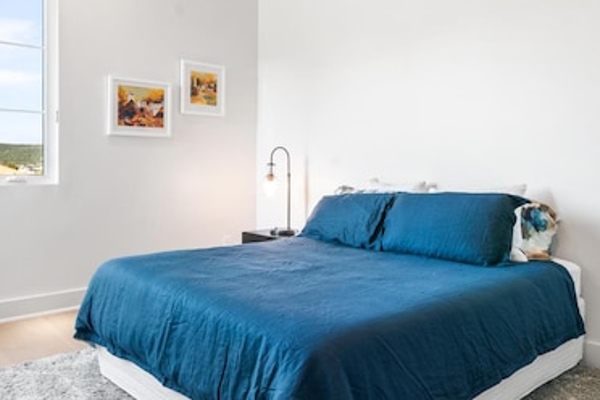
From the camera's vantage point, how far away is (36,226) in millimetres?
3310

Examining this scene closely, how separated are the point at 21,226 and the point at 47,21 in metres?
1.42

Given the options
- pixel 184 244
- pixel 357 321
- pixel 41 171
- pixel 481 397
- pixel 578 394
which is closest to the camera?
pixel 357 321

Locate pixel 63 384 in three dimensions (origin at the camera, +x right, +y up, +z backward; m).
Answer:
(-1.11, -0.87, -2.31)

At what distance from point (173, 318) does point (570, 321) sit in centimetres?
187

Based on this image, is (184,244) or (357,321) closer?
(357,321)

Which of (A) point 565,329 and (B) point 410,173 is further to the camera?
(B) point 410,173

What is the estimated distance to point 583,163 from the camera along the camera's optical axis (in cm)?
287

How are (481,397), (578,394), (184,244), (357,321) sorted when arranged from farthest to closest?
(184,244) > (578,394) > (481,397) > (357,321)

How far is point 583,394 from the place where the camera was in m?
2.54

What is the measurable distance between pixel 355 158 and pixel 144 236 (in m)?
1.71

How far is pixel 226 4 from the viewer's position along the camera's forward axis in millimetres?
4346

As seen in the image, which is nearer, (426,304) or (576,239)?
(426,304)

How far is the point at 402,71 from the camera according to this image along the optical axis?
3.59 m

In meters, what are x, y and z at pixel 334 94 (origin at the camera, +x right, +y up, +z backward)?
(0.25, 0.81, -4.02)

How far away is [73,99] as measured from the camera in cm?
342

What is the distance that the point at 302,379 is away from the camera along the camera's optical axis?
1.41m

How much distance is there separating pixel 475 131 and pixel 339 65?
1197 mm

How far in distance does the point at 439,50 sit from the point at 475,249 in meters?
1.41

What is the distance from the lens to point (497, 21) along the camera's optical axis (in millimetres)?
3149

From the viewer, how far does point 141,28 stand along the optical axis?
3770 millimetres

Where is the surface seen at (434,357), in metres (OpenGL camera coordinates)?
(0.42, -0.50, -1.74)

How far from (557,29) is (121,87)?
276cm
